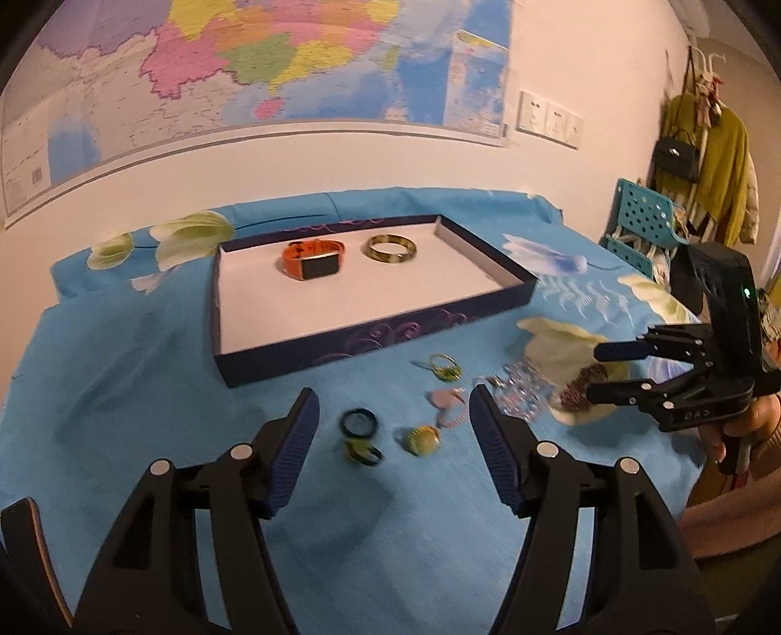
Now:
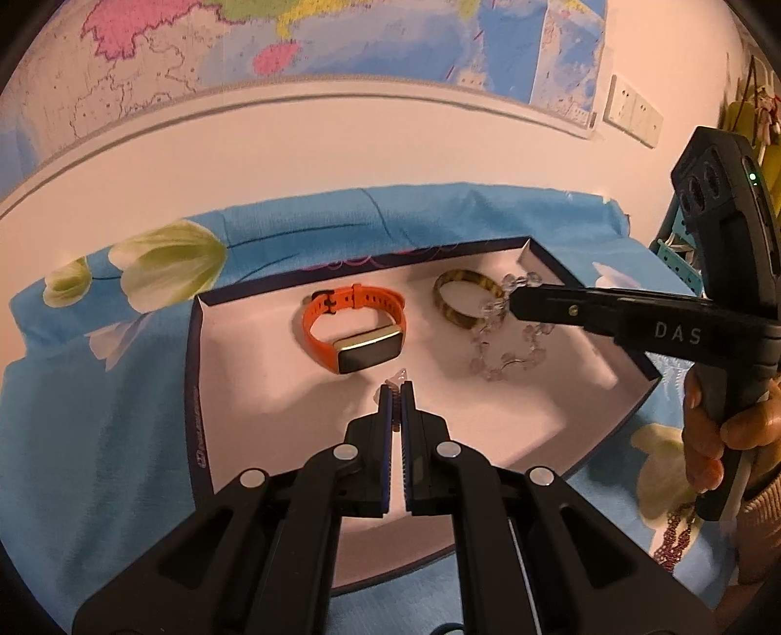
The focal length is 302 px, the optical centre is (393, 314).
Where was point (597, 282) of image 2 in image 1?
[504, 245]
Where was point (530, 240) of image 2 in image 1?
[441, 216]
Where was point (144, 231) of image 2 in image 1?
[177, 217]
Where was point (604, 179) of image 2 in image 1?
[526, 180]
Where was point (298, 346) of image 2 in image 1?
[278, 271]
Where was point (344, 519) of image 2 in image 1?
hidden
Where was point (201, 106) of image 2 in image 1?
[223, 137]
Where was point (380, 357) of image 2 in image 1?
[326, 270]
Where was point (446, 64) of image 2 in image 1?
[377, 106]
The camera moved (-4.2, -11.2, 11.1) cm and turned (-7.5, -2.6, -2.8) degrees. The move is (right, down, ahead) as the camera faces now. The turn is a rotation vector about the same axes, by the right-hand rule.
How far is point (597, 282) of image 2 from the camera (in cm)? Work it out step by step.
In image 1: (504, 245)
Lens distortion: too large to triangulate
Depth: about 28.4 cm
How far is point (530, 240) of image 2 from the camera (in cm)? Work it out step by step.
In image 1: (441, 216)
Lens distortion: too large to triangulate
Depth: about 27.0 cm
